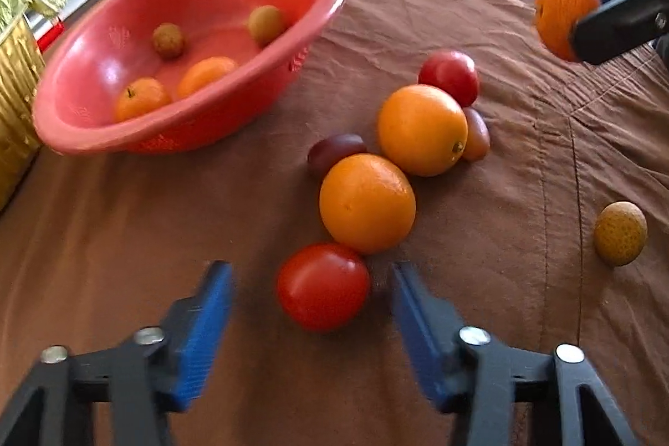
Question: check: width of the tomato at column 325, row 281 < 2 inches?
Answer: Yes

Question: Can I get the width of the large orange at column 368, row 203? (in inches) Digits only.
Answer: 1.4

